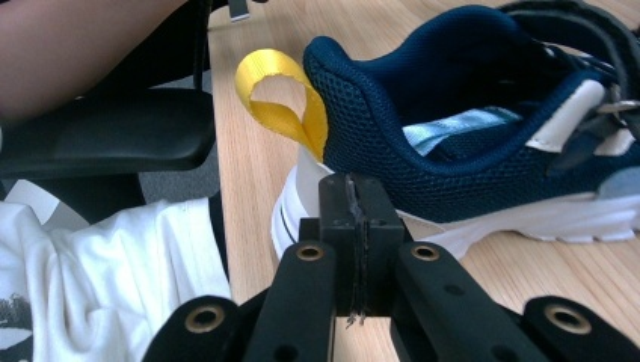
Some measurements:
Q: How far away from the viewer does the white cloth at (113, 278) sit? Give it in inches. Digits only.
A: 9.4
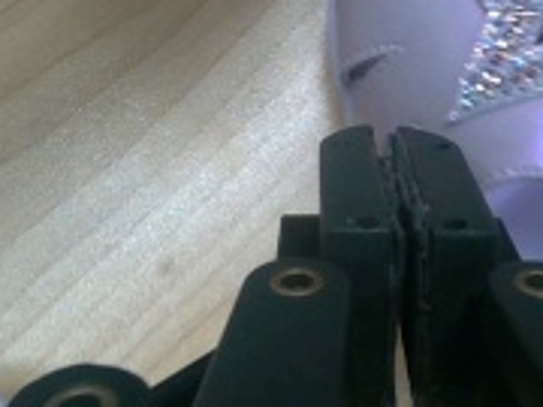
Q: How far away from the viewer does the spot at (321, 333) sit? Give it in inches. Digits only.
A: 2.6
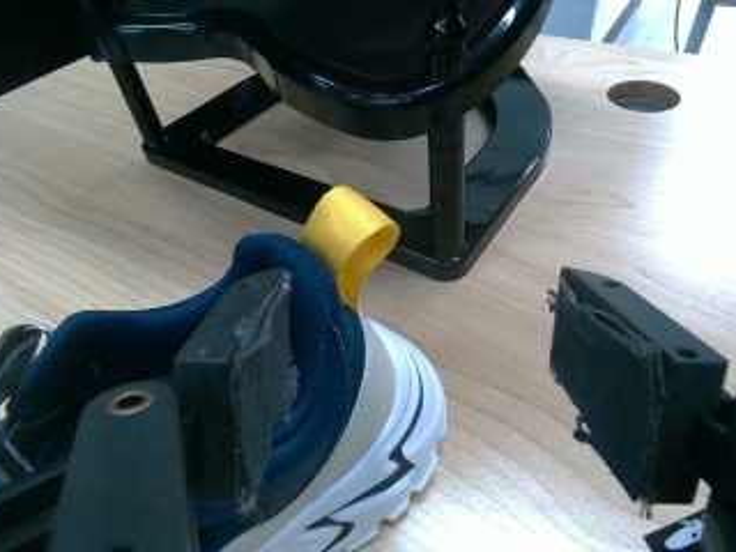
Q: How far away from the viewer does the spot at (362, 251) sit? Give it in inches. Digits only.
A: 5.4
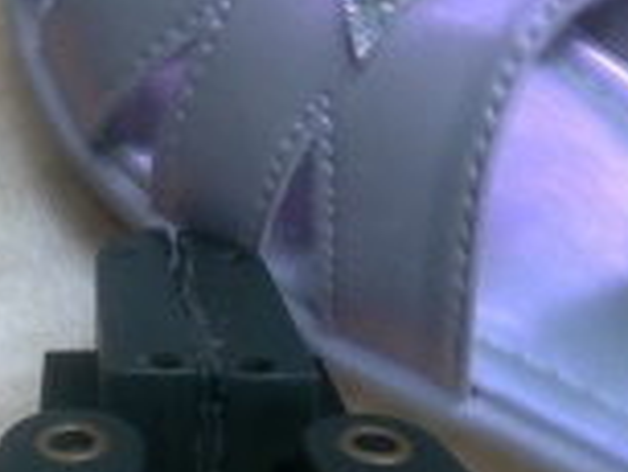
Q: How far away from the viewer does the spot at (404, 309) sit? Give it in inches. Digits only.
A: 4.1
